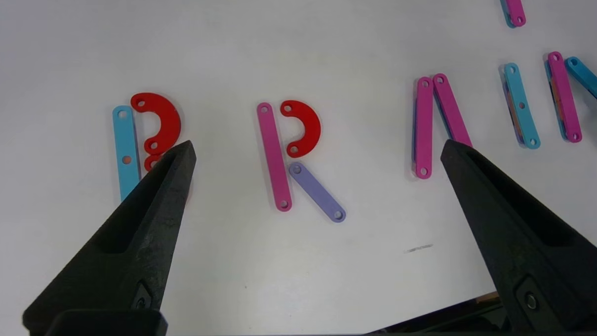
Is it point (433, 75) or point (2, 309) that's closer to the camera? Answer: point (2, 309)
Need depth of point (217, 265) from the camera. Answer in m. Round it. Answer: 0.35
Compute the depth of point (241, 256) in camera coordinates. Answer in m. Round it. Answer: 0.35
